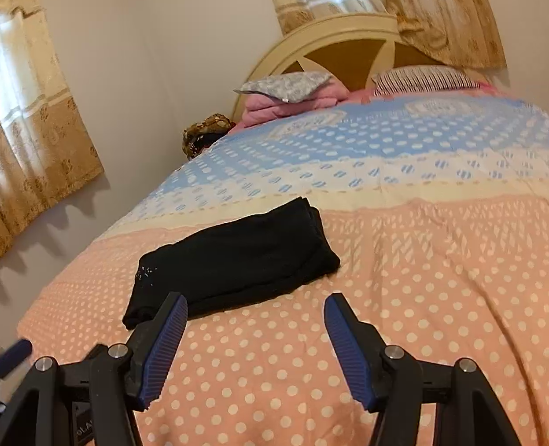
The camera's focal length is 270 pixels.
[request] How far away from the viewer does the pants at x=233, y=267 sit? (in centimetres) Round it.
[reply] About 35 centimetres.
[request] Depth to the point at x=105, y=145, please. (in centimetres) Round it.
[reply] The point at x=105, y=145 sits about 140 centimetres away.
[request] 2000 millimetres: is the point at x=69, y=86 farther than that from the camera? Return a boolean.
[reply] false
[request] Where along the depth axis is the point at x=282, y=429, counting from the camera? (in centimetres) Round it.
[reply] About 17 centimetres.
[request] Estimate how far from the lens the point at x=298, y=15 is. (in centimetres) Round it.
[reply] The camera is 140 centimetres from the point at x=298, y=15.
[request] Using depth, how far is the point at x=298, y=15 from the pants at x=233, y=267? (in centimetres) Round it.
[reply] I'd say 179 centimetres.
